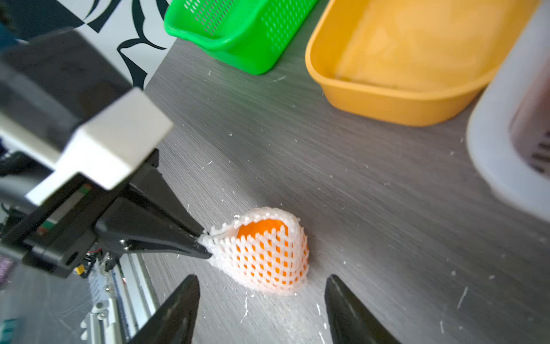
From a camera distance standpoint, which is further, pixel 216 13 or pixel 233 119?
pixel 216 13

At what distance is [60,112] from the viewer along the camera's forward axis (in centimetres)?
6.3

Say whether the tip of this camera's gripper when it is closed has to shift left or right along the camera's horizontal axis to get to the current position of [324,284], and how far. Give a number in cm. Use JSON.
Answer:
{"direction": "right", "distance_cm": 5.9}

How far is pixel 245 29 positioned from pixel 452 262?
0.978ft

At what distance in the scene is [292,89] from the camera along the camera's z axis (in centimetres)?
29.2

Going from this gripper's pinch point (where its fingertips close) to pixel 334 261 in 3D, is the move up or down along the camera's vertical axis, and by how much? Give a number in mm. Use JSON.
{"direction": "down", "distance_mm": 33}

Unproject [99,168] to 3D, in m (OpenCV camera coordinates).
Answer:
(-0.064, -0.002, 0.075)

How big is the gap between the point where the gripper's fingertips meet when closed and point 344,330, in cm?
3.7

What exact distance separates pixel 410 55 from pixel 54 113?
298 mm

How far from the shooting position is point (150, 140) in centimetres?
8.3

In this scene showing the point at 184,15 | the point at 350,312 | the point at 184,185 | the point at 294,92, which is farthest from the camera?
the point at 184,15

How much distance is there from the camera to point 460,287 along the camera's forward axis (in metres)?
0.148

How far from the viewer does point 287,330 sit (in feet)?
0.654

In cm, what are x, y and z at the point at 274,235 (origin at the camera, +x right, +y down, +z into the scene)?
(0.8, 4.8, 16.0)

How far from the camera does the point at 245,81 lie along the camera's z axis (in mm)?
352

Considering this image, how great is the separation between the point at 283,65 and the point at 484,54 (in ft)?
0.752

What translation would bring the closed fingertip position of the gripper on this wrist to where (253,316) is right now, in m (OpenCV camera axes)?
(-0.014, 0.102, 0.126)

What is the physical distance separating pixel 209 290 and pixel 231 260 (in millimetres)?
139

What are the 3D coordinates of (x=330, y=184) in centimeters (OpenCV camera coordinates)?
(7.5, 1.1, 22.1)

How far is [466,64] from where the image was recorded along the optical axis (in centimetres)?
18.6

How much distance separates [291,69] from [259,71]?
5.4cm

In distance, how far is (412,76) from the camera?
0.207m

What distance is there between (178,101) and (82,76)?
0.426 meters

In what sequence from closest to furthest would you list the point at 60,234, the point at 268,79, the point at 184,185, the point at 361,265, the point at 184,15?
the point at 60,234, the point at 361,265, the point at 268,79, the point at 184,185, the point at 184,15

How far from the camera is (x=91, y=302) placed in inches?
14.81

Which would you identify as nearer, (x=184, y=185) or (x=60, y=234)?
(x=60, y=234)

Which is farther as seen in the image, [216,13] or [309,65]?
[216,13]
